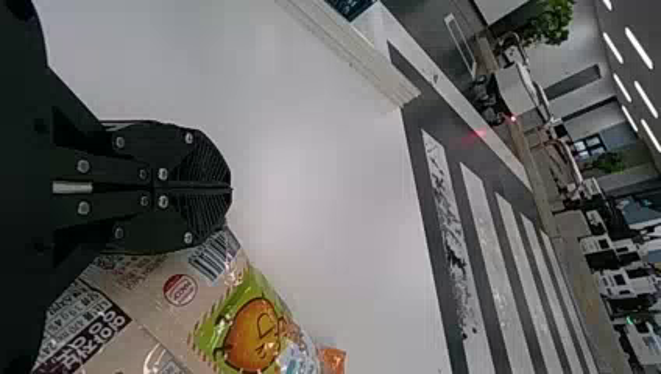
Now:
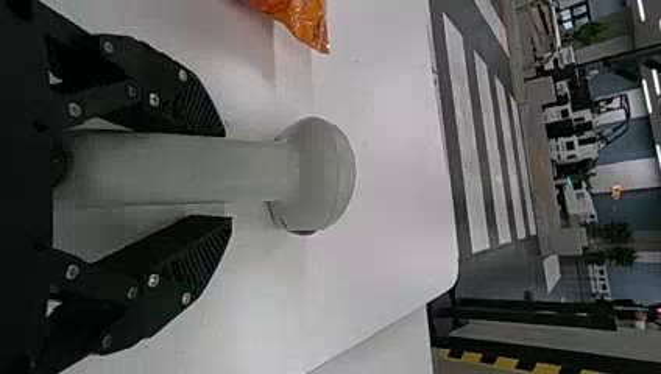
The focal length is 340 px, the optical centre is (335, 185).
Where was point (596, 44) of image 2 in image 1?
[617, 172]
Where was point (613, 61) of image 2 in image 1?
[643, 197]
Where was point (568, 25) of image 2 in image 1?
[585, 155]
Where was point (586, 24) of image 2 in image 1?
[603, 154]
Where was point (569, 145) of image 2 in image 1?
[619, 279]
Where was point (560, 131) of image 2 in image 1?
[603, 262]
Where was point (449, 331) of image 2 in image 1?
out of view
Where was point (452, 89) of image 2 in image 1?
[478, 236]
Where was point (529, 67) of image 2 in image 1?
[555, 201]
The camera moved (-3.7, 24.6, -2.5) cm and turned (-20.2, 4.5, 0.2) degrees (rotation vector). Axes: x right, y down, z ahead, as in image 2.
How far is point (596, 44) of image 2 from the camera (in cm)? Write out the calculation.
Same point in image 1: (617, 172)
Lens distortion: small
With the camera's turn undone = (617, 172) rotated by (20.2, -4.5, -0.2) degrees = (594, 49)
Parallax in y = 49 - 44 = 5 px, too small to triangulate
Depth by eye: about 1157.9 cm
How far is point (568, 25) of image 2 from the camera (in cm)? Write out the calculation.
Same point in image 1: (585, 155)
Lens distortion: small
With the camera's turn undone = (585, 155) rotated by (20.2, -4.5, -0.2) degrees = (567, 29)
Parallax in y = 29 - 25 = 4 px, too small to triangulate
Depth by eye: about 1198.0 cm
